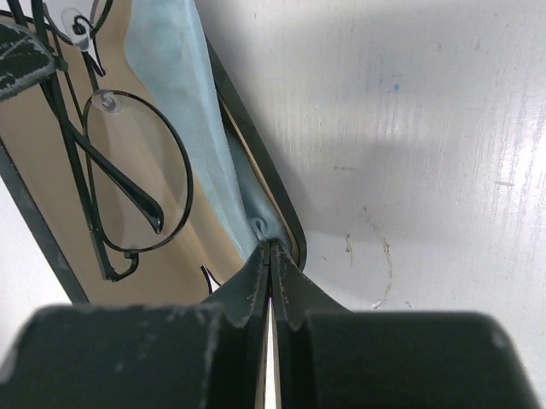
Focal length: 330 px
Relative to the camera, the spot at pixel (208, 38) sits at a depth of 16 centimeters.
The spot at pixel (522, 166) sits 12 centimeters from the camera.
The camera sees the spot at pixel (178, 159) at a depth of 17 centimeters.
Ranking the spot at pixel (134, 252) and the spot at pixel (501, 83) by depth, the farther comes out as the spot at pixel (134, 252).
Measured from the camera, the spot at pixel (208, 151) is 15 centimeters away.
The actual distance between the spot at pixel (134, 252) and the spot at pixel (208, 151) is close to 6 centimeters.
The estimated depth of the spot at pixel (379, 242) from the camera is 14 centimeters.
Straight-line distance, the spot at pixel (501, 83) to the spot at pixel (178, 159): 14 centimeters.
